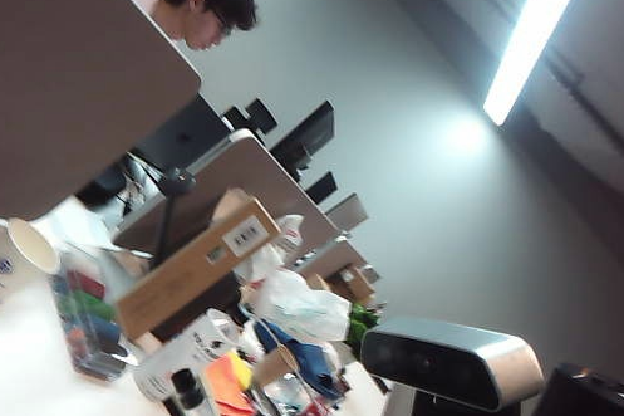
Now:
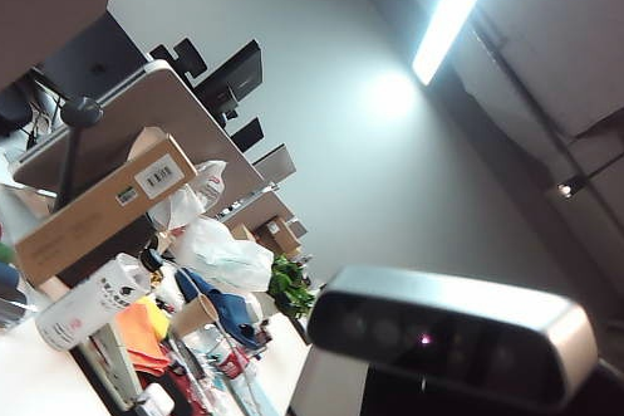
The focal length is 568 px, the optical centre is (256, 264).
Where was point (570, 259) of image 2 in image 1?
out of view
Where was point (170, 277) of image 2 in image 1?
[249, 328]
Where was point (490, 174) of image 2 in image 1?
[574, 212]
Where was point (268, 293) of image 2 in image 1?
[344, 342]
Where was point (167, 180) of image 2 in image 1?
[252, 239]
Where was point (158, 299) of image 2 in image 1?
[240, 350]
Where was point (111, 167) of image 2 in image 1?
[198, 227]
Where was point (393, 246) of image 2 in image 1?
[473, 291]
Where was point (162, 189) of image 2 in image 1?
[247, 247]
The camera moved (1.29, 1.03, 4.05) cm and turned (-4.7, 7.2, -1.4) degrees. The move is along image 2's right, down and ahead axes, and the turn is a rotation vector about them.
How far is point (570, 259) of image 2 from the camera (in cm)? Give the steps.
In image 1: out of view, so can't triangulate
Estimated depth ≈ 457.6 cm
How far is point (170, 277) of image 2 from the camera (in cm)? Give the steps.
In image 1: (249, 328)
Lens distortion: small
Without the rotation = (249, 328) rotated by (4.7, -7.2, 1.4) degrees = (176, 280)
Shift in x = 176 − 170 = 6 px, too small to triangulate
Estimated depth ≈ 150.7 cm
